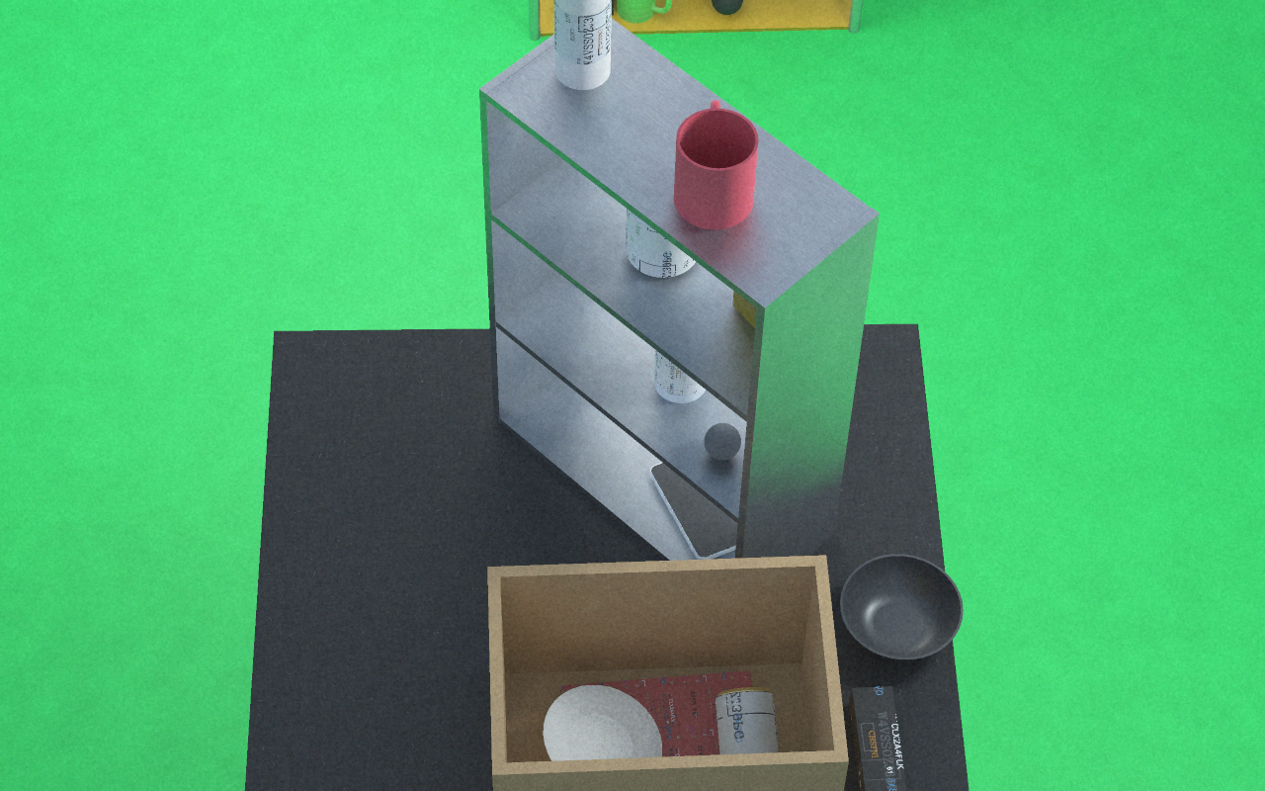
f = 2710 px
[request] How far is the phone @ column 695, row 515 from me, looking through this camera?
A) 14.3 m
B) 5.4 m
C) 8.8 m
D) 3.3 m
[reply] D) 3.3 m
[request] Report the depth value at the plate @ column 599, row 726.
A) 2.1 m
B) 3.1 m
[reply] B) 3.1 m
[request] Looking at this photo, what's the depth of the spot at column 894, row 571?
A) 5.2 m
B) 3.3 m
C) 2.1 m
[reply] B) 3.3 m
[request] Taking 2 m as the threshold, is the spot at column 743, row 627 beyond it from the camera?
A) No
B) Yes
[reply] B) Yes
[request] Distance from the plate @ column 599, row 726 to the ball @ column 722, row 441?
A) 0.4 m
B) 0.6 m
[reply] A) 0.4 m
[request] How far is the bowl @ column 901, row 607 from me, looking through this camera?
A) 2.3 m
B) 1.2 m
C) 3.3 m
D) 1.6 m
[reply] C) 3.3 m
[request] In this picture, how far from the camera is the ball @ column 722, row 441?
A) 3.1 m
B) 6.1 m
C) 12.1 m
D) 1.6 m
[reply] A) 3.1 m
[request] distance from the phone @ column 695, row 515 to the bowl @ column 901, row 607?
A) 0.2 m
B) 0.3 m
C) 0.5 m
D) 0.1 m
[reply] B) 0.3 m
